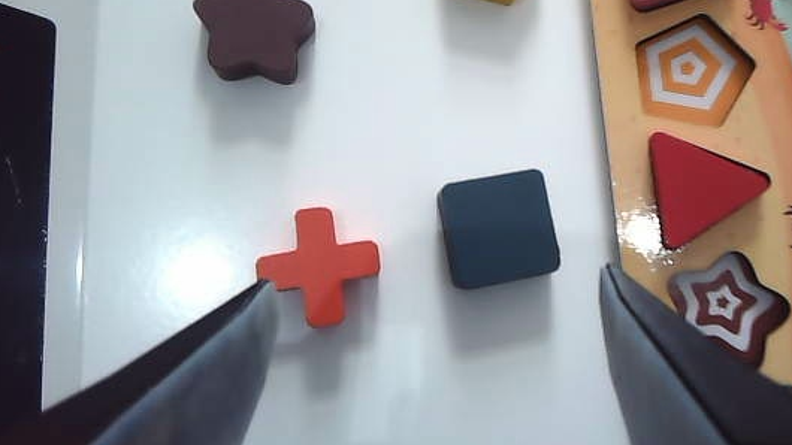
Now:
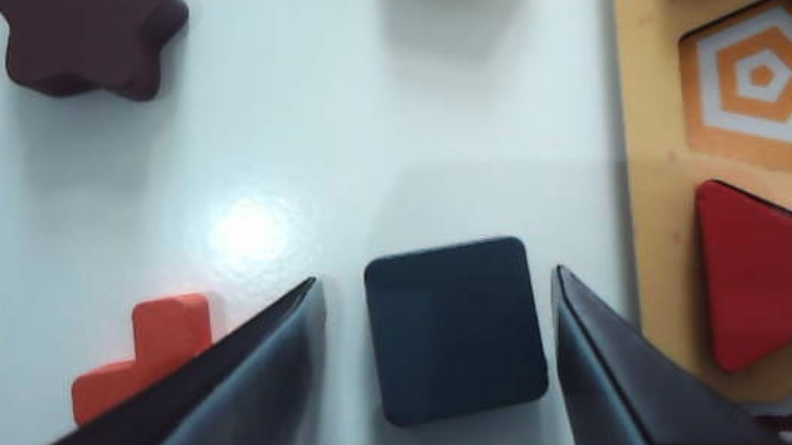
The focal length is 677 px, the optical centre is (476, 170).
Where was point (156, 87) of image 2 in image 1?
[295, 75]
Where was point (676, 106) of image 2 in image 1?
[635, 87]
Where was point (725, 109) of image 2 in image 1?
[665, 89]
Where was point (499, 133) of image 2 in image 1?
[521, 106]
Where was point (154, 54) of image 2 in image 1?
[295, 54]
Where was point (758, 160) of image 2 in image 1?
[687, 119]
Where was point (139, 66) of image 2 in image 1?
[294, 59]
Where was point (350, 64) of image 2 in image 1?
[422, 61]
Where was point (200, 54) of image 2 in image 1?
[324, 54]
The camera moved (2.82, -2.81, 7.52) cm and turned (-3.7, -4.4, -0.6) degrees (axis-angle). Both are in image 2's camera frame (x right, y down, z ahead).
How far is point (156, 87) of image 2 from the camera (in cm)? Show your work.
Match in image 1: (295, 75)
Lens distortion: small
Without the rotation = (295, 75) rotated by (3.7, 4.4, 0.6) degrees = (349, 30)
Shift in x = 349 - 156 = 193 px
Pixels from centre = 349 - 476 = -127 px
Depth = (focal length * move right - pixels from centre * move ahead) / shift = (677 * 2.82 - (-127) * 7.52) / 193 = (1909.14 - (-955.04)) / 193 = 2864.18 / 193 = 14.8 cm
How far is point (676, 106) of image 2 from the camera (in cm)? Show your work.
Match in image 1: (635, 87)
Lens distortion: small
Without the rotation = (635, 87) rotated by (3.7, 4.4, 0.6) degrees = (694, 42)
Shift in y = 42 - 106 = -64 px
Pixels from centre = 42 - 170 = -128 px
Depth = (focal length * move down - pixels from centre * move ahead) / shift = (677 * (-2.81) - (-128) * 7.52) / (-64) = (-1902.37 - (-962.56)) / (-64) = -939.81 / (-64) = 14.7 cm
